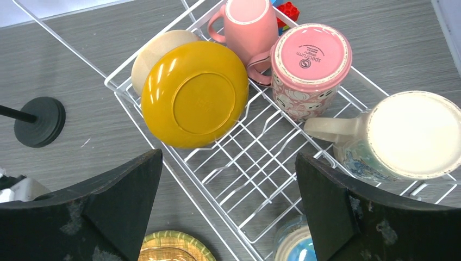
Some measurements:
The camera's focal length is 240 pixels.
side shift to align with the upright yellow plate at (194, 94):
0.042 m to the left
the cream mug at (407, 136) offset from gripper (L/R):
0.148 m to the right
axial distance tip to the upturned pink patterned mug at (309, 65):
0.134 m
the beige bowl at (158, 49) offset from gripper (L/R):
0.083 m to the left
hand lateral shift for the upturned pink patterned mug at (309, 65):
0.087 m to the right
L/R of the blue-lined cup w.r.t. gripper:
right
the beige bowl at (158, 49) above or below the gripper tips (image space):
above
